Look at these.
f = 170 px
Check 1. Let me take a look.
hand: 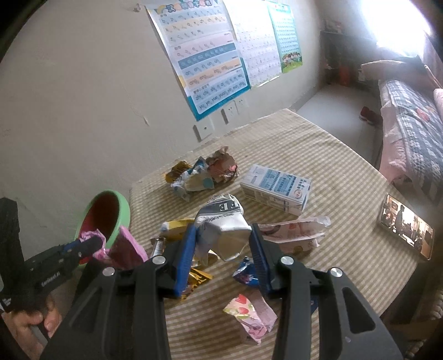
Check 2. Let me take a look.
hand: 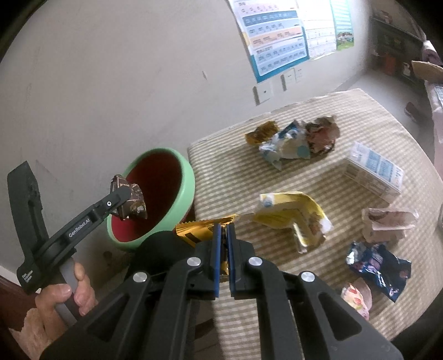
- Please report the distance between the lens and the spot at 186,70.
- The z-distance from the camera to the spot at 186,70 is 422 mm.
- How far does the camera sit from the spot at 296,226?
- The depth at the spot at 296,226 is 195 mm.
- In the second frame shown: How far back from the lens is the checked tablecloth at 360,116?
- The photo places the checked tablecloth at 360,116 at a depth of 275 mm.
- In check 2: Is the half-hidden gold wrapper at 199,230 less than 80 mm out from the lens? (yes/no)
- no
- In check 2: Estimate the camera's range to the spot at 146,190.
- From the lens, the spot at 146,190 is about 455 mm away.
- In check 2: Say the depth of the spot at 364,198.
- Measured from the camera, the spot at 364,198 is 200 mm away.
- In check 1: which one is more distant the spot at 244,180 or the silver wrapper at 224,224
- Of the pair the spot at 244,180 and the silver wrapper at 224,224, the one farther out is the spot at 244,180.
